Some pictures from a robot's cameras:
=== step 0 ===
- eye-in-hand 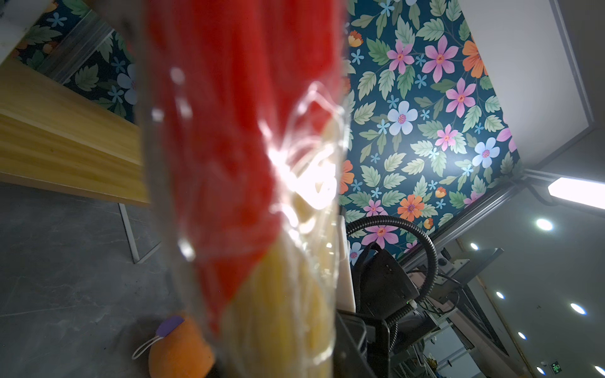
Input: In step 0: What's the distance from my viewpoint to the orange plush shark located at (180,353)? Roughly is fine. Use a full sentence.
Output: From the lens, the orange plush shark located at (180,353) is about 0.06 meters away.
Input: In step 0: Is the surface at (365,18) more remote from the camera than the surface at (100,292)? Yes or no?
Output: yes
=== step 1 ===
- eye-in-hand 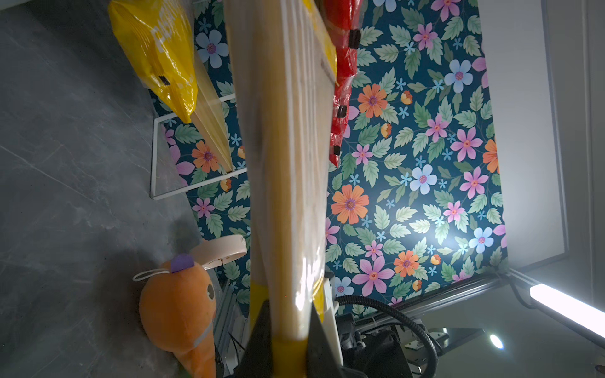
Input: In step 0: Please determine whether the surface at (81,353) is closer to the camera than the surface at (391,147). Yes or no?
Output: yes
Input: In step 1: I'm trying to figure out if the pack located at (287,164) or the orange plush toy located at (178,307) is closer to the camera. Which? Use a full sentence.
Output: Between the pack located at (287,164) and the orange plush toy located at (178,307), the one more in the foreground is the pack.
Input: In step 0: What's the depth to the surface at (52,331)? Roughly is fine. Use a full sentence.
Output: The range from the camera to the surface at (52,331) is 0.27 meters.
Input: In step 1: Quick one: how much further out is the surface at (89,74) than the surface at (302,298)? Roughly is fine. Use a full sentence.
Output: Subtracting the depth of the surface at (302,298) from that of the surface at (89,74) gives 0.27 meters.
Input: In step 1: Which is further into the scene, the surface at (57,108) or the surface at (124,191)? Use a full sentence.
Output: From the camera's viewpoint, the farther of the surface at (57,108) and the surface at (124,191) is the surface at (124,191).
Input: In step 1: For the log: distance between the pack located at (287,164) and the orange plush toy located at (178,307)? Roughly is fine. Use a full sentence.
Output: The vector from the pack located at (287,164) to the orange plush toy located at (178,307) has a length of 0.29 meters.
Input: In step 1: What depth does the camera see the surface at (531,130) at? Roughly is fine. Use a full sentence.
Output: The depth of the surface at (531,130) is 0.67 meters.
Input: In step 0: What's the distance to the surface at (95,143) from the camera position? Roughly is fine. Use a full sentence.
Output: The surface at (95,143) appears at a camera distance of 0.30 meters.
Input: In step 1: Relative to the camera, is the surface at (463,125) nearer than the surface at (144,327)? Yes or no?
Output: no
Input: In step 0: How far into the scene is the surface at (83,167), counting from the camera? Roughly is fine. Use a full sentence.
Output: The z-distance from the camera to the surface at (83,167) is 0.26 meters.
